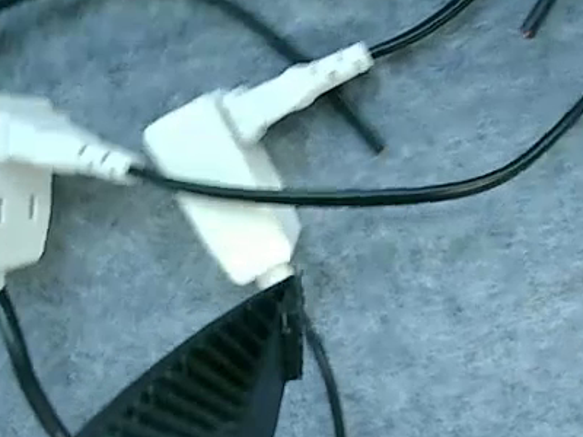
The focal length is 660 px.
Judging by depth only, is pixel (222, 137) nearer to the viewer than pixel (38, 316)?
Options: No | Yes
Yes
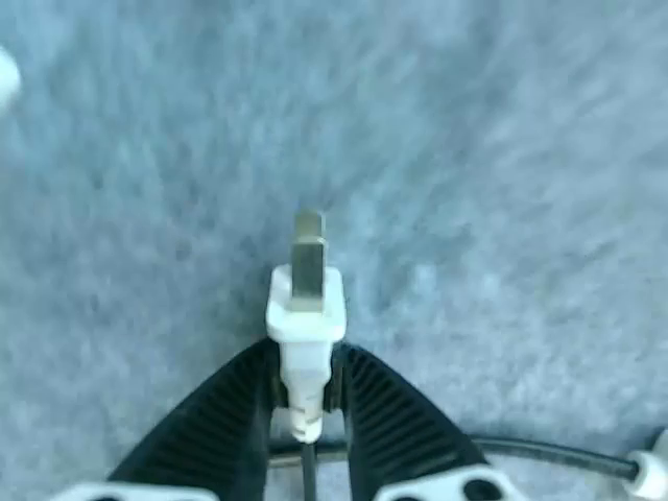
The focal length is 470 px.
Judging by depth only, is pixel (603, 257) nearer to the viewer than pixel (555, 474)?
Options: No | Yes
Yes
